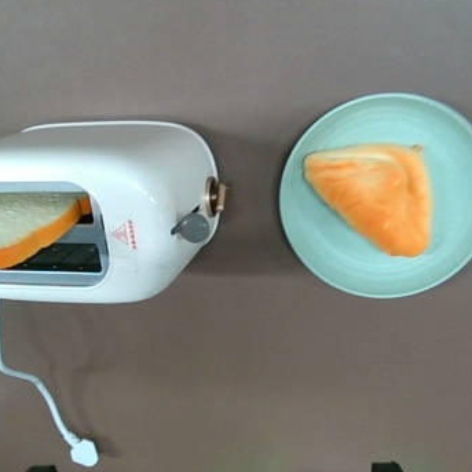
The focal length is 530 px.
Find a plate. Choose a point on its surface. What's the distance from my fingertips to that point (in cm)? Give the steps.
Where the fingertips would meet: at (220, 459), depth ≈ 15.5 cm
Plate: at (337, 255), depth ≈ 54.7 cm
Forward = object depth - fingertip depth = 54.7 - 15.5 = 39.2 cm
Right of the fingertips ≈ 9.6 cm
Down from the fingertips ≈ -7.6 cm
Distance = √(forward² + right² + down²) = √(39.2² + 9.6² + (-7.6)²) = 41.1 cm
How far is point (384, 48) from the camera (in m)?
0.47
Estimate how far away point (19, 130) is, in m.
0.57
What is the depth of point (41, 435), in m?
0.75
